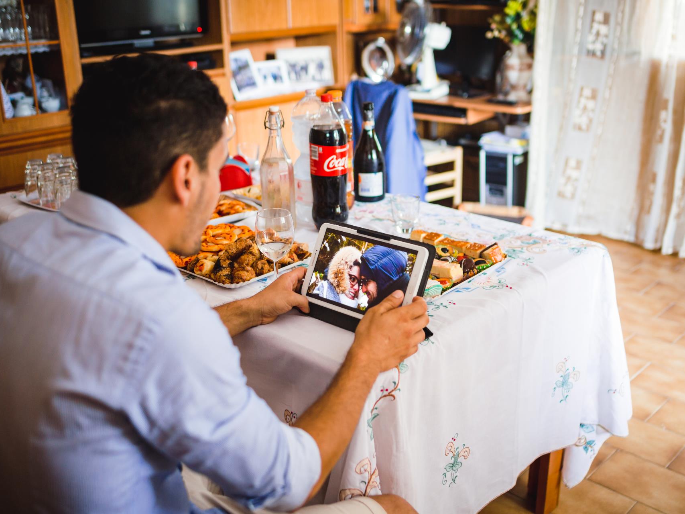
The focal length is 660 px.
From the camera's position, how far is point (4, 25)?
2906 mm

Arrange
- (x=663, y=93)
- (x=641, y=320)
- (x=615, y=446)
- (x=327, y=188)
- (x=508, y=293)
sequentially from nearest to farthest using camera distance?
(x=508, y=293) < (x=327, y=188) < (x=615, y=446) < (x=641, y=320) < (x=663, y=93)

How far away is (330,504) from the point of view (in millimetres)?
1040

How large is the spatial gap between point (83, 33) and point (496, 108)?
2210 millimetres

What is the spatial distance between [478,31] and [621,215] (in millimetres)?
1418

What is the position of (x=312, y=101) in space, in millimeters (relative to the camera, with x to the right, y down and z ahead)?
(-89, -461, 1954)

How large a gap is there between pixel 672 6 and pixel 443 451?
300cm

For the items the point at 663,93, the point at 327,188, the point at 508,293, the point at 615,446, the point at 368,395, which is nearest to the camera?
the point at 368,395

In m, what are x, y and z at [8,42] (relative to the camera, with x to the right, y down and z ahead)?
(-1.48, -0.95, 2.93)

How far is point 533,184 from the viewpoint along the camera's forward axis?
3933 millimetres

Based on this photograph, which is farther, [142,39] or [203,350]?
[142,39]

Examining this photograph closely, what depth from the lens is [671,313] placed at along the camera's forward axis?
2.82 m

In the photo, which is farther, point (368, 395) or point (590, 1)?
point (590, 1)

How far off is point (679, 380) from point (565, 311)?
1217 mm

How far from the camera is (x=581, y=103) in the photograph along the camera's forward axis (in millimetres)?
3690

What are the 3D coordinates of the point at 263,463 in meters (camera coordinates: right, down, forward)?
(-0.09, 0.24, 0.76)

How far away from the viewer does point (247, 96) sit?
12.9ft

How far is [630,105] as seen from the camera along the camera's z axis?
354cm

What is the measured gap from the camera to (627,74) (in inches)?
138

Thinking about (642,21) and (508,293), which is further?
(642,21)

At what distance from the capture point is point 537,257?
1463 mm

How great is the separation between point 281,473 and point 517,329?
0.67m

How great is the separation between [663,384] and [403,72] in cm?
293
